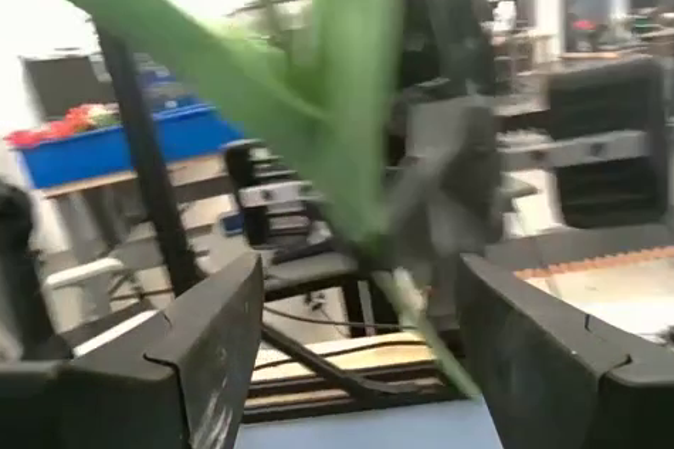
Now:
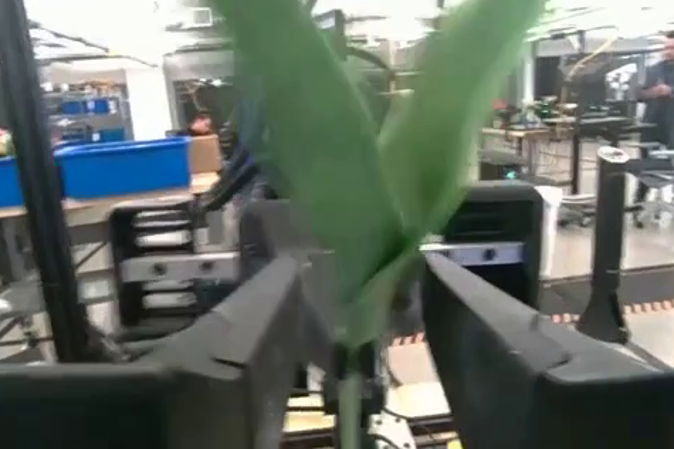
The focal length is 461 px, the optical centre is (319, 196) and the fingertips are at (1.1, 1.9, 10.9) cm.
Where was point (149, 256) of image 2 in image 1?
[262, 184]
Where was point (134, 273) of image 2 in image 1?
[250, 200]
